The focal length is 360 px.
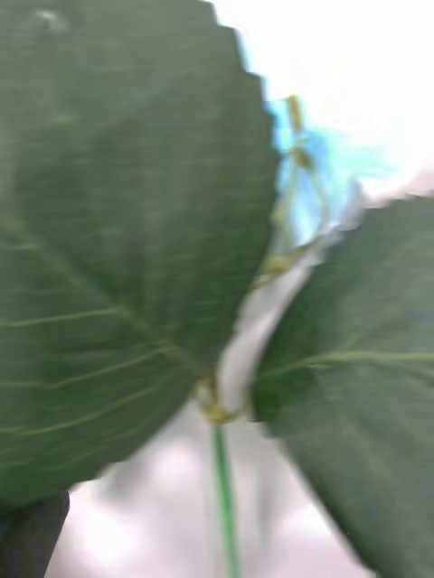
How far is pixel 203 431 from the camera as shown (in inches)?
4.69

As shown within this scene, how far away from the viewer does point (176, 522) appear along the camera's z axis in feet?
0.374

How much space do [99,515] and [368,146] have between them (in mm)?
161

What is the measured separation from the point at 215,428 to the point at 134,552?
4.8 cm

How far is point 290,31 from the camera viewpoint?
0.149m

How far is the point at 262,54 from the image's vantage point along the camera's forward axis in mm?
147

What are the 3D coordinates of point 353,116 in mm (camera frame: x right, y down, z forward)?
(55, -67, 137)

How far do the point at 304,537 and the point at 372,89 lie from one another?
0.164 metres

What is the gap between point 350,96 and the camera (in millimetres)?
140

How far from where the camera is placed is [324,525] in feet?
0.362

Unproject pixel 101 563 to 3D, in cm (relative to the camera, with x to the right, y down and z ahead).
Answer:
(-3.6, 8.8, 11.3)

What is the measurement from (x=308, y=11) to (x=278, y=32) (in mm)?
17

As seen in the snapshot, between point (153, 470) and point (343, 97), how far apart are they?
0.156 metres

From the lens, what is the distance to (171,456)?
0.118m

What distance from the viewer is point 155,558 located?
112mm

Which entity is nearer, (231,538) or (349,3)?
(231,538)

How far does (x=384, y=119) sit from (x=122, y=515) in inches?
6.72

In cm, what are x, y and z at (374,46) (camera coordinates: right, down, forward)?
(6.6, -10.0, 14.4)

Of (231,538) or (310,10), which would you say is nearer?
(231,538)

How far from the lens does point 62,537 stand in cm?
11.6
